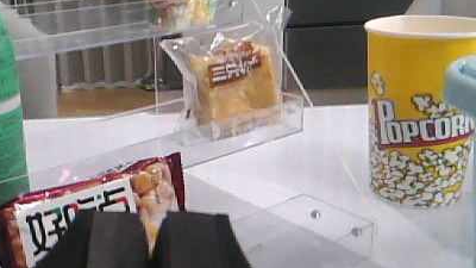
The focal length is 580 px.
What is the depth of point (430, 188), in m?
0.583
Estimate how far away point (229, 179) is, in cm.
69.1
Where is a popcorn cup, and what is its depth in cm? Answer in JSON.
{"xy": [420, 135], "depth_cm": 56.6}
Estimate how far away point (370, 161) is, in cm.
62.7
